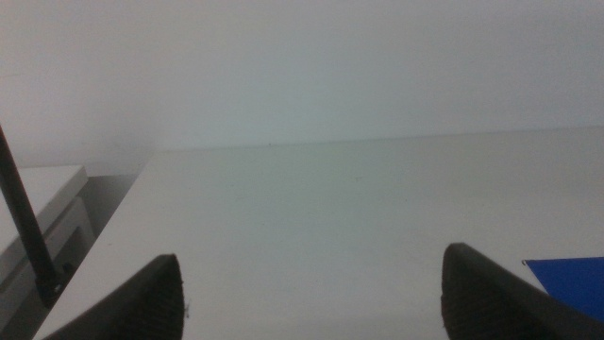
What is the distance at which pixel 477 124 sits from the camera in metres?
0.628

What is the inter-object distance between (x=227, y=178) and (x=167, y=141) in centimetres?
13.8

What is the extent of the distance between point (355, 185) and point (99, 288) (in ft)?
0.951

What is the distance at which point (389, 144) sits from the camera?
62.2 centimetres

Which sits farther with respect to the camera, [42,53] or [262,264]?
[42,53]

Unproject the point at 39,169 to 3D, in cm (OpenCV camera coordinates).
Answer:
(-38.0, -0.4, 61.0)

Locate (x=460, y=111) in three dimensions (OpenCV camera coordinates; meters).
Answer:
(0.221, -0.087, 0.619)

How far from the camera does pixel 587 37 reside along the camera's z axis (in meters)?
0.576

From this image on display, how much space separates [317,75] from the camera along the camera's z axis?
0.590 metres

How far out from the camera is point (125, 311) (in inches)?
3.33

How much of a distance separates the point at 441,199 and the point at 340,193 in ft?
0.369

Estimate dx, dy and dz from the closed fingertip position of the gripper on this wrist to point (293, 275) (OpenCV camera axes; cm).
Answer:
(-1.5, 6.1, 25.3)

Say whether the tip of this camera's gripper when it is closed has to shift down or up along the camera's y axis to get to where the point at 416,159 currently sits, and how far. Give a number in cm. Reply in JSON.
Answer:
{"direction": "up", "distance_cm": 4.6}

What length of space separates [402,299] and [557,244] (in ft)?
0.539

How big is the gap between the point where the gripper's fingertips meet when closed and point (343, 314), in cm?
22.6

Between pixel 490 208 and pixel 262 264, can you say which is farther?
pixel 490 208

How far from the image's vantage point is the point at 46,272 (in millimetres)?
434

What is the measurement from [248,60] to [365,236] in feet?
0.988

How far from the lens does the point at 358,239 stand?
16.32 inches

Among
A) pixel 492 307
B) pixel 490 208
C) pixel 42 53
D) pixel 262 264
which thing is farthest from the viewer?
pixel 42 53

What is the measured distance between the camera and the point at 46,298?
43.4 cm

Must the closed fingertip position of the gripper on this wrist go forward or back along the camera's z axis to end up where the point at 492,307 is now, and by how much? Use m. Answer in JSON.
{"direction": "back", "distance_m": 0.026}

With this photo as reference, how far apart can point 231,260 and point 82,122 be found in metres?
0.367

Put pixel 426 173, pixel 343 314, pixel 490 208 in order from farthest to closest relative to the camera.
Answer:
pixel 426 173 → pixel 490 208 → pixel 343 314

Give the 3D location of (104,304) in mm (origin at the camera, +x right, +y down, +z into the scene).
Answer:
(-41, 27, 87)

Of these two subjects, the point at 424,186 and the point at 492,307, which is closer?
the point at 492,307

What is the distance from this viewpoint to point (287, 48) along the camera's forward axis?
1.878ft
